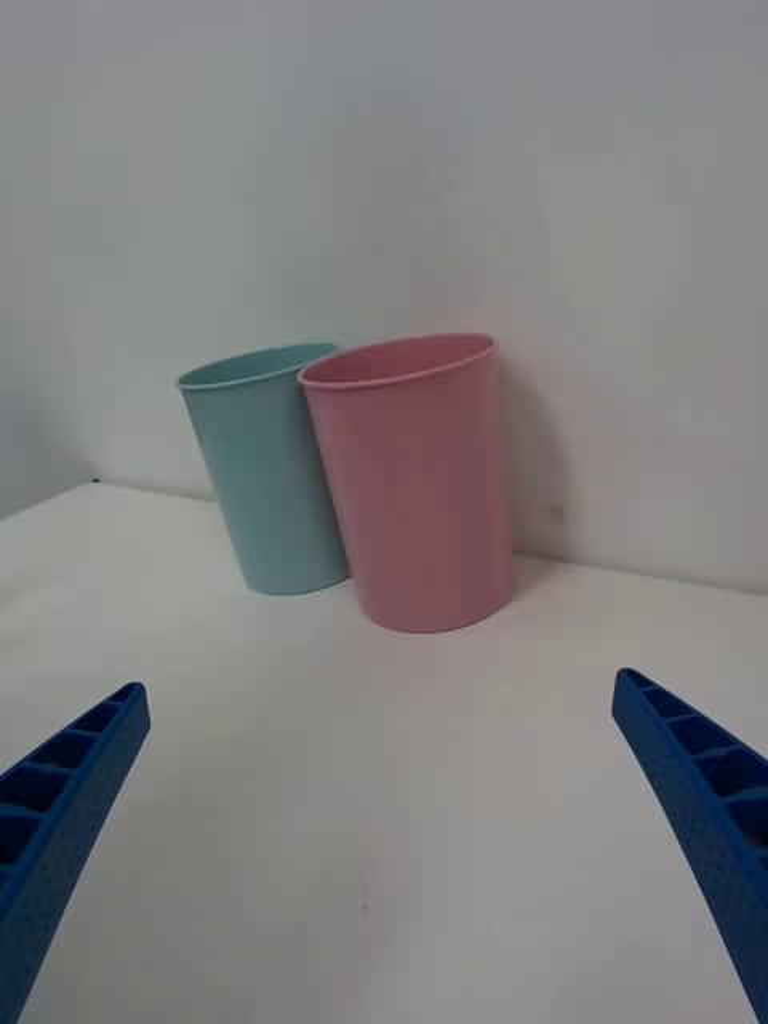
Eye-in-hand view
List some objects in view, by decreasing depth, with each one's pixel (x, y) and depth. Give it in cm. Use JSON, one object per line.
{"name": "light blue plastic cup", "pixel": [250, 416], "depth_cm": 55.4}
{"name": "pink plastic cup", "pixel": [410, 431], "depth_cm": 45.9}

